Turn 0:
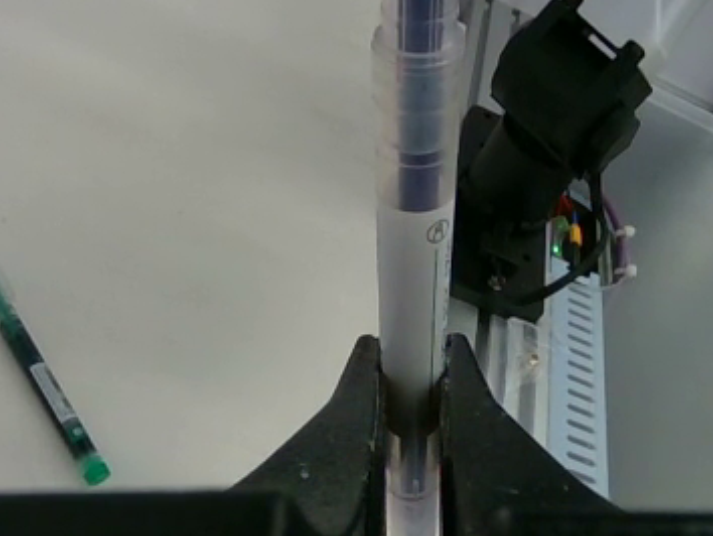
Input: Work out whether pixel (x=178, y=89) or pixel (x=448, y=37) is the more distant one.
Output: Pixel (x=178, y=89)
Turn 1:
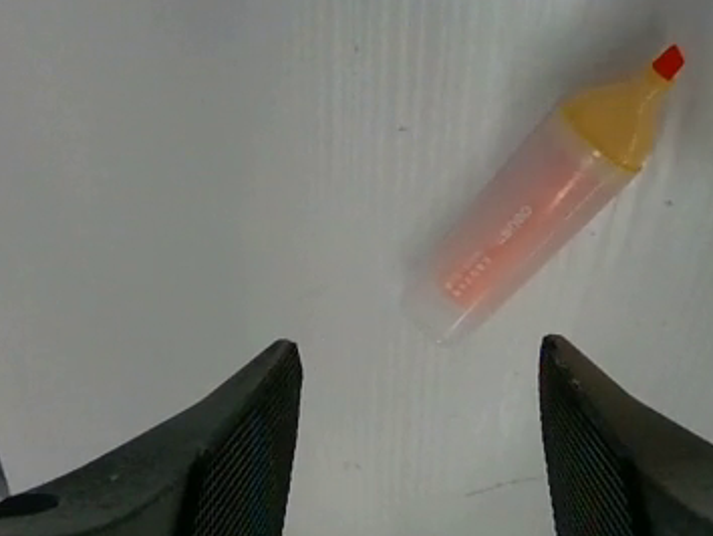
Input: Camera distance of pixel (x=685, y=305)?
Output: 193 mm
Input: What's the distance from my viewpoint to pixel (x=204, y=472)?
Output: 88 mm
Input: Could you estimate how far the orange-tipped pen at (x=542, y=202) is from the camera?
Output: 186 mm
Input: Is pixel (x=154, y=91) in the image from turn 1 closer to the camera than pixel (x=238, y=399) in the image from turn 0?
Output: Yes
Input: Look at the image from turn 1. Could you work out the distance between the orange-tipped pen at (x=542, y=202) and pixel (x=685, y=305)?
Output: 46 mm
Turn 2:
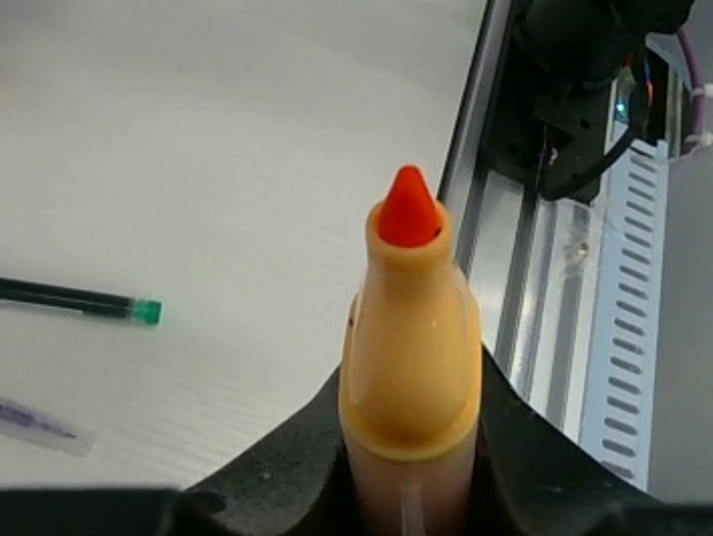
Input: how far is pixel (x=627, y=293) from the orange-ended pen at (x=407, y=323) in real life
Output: 361 mm
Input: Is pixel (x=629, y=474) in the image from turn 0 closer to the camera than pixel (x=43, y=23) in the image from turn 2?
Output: No
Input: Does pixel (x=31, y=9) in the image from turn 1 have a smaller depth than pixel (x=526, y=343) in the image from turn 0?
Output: Yes
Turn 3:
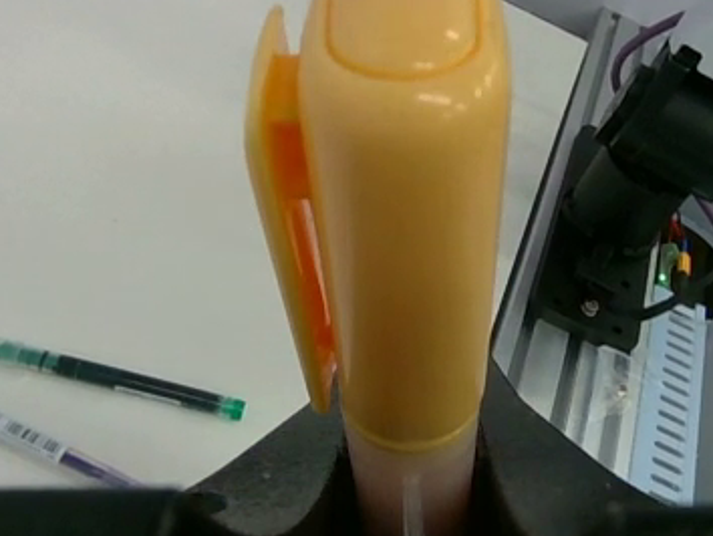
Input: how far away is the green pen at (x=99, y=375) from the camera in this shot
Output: 367 mm
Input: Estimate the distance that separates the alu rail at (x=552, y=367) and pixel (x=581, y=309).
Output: 44 mm
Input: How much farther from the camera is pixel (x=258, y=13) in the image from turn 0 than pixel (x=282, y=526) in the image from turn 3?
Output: 535 mm
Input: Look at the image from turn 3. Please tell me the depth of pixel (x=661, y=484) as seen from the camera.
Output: 414 mm
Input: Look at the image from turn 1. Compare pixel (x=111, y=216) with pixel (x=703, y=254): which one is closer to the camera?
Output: Pixel (x=703, y=254)
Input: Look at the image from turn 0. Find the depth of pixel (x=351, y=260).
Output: 469 mm
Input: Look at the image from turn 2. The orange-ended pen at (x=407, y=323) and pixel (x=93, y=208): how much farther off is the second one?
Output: 264 mm
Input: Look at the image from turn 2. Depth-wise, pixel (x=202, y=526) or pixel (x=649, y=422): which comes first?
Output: Pixel (x=202, y=526)
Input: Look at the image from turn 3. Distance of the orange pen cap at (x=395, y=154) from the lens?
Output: 56 mm
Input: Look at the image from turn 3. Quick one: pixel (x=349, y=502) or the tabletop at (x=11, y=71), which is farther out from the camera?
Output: The tabletop at (x=11, y=71)
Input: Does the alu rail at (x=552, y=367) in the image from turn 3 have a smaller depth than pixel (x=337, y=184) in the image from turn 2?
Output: No
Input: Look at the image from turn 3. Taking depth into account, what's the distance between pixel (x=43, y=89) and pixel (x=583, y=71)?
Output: 422 mm
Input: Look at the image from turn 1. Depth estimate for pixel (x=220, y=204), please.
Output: 256 mm
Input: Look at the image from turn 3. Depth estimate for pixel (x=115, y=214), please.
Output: 432 mm
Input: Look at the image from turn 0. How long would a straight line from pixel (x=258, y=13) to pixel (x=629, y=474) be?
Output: 418 mm
